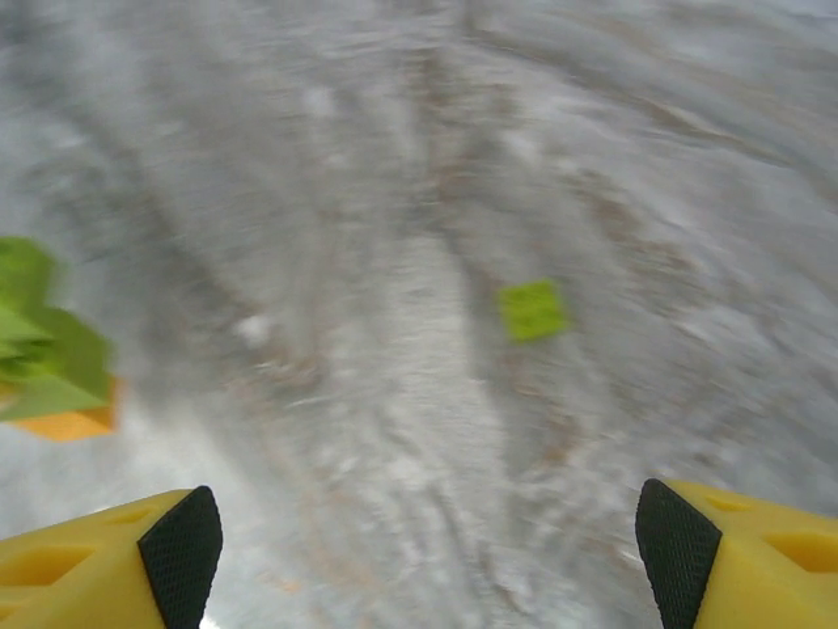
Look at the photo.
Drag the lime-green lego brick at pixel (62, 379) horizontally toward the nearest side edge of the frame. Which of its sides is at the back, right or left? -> Right.
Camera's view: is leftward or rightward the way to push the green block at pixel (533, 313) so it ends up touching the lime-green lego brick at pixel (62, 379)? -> Leftward.
